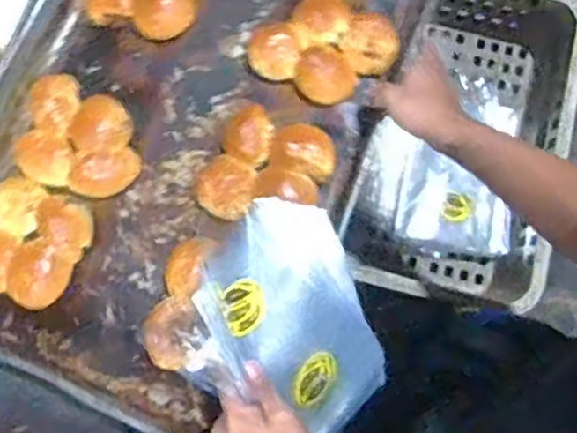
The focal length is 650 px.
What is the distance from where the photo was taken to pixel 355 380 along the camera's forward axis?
624mm

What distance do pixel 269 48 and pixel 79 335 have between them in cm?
34.3

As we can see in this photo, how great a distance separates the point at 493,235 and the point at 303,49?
0.39 meters

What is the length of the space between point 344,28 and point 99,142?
27.5cm

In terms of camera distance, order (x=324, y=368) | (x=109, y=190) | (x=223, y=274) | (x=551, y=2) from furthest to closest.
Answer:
(x=551, y=2) > (x=109, y=190) > (x=324, y=368) > (x=223, y=274)

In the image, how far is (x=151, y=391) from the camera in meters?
0.67

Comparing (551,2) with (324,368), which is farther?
(551,2)

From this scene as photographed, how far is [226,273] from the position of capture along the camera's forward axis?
0.54m

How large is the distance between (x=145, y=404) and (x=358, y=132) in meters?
0.34

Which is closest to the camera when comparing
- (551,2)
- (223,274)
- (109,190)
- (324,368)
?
(223,274)

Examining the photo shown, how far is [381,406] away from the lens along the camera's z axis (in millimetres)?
653

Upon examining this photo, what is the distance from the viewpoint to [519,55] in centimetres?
92.4

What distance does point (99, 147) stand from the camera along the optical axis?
2.164 ft

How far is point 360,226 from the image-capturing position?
35.94 inches

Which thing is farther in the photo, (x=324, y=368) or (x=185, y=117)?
(x=185, y=117)

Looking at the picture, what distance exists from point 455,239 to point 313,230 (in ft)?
1.21

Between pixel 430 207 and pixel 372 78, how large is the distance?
0.28 m

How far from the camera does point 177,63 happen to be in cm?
69.1

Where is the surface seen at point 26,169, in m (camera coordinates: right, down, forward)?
(-0.267, -0.049, 0.673)

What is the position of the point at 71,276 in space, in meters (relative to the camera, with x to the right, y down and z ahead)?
(-0.214, 0.057, 0.663)

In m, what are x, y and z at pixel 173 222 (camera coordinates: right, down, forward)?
(-0.119, 0.005, 0.692)

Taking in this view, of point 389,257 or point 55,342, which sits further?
point 389,257

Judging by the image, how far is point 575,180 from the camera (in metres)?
0.48
